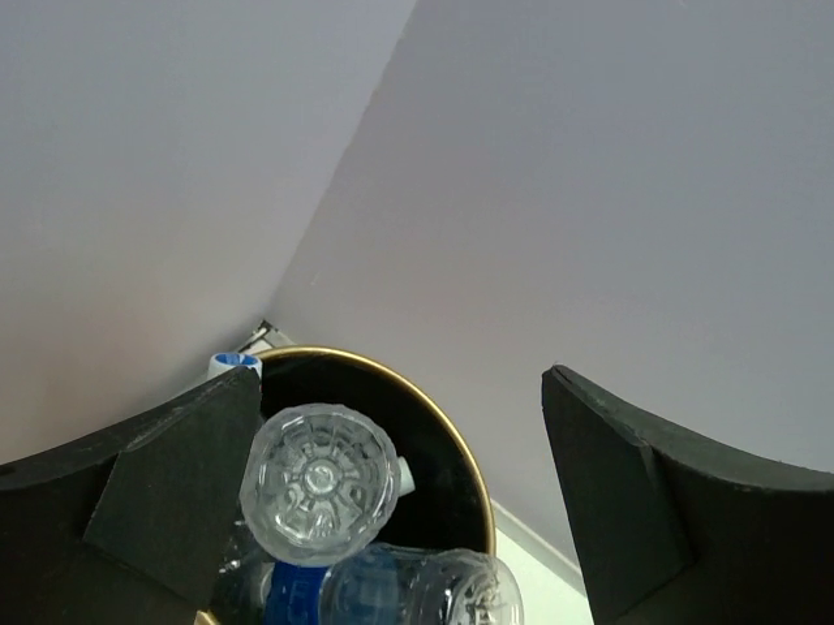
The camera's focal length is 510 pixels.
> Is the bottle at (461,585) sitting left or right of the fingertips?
right
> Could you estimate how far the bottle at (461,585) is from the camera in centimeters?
24 cm
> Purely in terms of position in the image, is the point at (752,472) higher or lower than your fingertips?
lower
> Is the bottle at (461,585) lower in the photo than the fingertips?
yes
